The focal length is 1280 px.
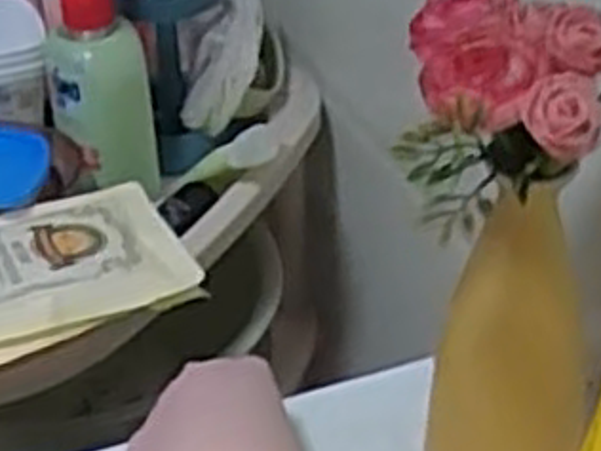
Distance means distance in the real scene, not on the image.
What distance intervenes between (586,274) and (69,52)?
0.340m

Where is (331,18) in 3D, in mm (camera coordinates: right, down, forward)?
(23, -152, 941)

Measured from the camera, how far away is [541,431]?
0.618 meters

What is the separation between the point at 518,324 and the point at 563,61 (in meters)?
0.161

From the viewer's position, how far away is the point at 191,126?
0.860 meters

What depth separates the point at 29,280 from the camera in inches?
26.18

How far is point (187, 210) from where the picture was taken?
790mm

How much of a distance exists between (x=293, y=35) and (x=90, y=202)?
0.300 m

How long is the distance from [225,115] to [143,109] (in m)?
0.053

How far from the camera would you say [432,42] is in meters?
0.478

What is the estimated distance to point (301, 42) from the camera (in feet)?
3.190

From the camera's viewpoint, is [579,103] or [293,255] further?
[293,255]

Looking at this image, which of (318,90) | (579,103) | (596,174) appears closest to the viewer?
(579,103)

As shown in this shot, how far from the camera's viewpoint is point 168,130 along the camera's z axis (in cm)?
88.1

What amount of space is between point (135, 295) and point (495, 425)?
0.631ft

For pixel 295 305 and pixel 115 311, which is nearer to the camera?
pixel 115 311

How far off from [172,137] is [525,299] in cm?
36.9

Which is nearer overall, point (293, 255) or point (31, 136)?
point (31, 136)

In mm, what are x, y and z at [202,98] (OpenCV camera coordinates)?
(-64, -84, 842)

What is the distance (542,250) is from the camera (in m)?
0.537

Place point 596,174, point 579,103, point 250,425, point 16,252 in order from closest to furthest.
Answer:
point 579,103 < point 250,425 < point 596,174 < point 16,252

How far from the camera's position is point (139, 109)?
824mm

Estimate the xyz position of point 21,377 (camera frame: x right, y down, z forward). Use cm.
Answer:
(-14.4, 7.8, 66.3)
